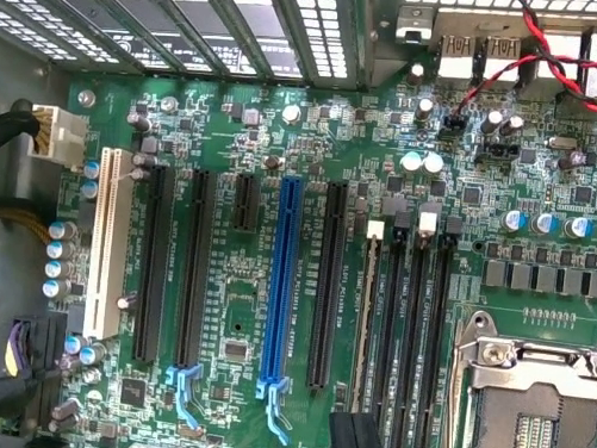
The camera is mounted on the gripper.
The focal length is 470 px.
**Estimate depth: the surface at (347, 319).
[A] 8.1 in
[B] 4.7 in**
[A] 8.1 in

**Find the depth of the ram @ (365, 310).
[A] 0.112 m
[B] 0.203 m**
[B] 0.203 m

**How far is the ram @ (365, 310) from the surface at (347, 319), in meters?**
0.009 m.

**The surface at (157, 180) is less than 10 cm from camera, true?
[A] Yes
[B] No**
[B] No

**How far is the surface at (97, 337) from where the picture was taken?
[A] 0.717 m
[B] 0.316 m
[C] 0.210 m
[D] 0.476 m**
[C] 0.210 m

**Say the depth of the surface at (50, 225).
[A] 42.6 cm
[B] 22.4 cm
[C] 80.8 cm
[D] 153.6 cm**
[B] 22.4 cm

